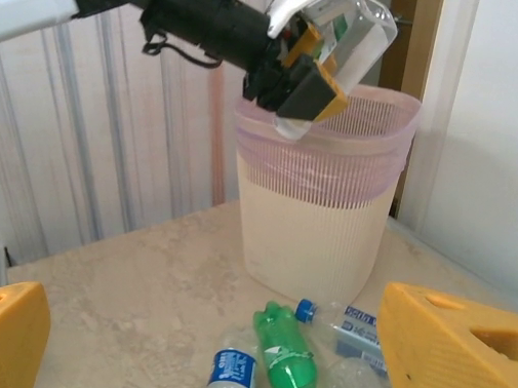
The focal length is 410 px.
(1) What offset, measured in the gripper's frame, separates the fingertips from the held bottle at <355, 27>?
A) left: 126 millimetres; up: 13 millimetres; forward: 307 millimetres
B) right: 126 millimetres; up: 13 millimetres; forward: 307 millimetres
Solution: B) right: 126 millimetres; up: 13 millimetres; forward: 307 millimetres
